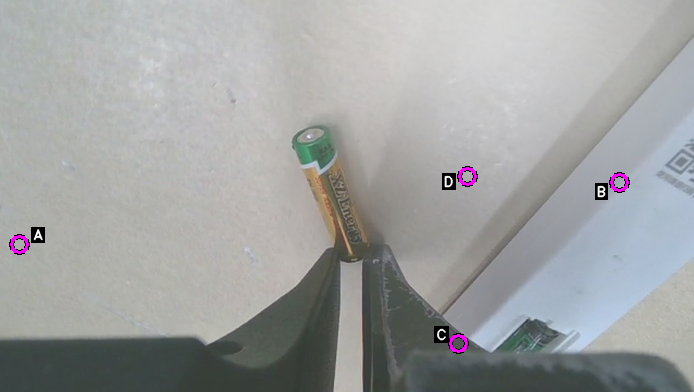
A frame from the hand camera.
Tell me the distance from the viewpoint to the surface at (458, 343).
~75 mm
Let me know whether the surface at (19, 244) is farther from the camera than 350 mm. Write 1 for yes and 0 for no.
0
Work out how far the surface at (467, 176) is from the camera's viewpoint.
~133 mm
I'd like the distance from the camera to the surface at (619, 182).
~108 mm
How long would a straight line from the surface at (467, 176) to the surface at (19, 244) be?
~145 mm
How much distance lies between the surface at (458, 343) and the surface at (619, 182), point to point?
~65 mm
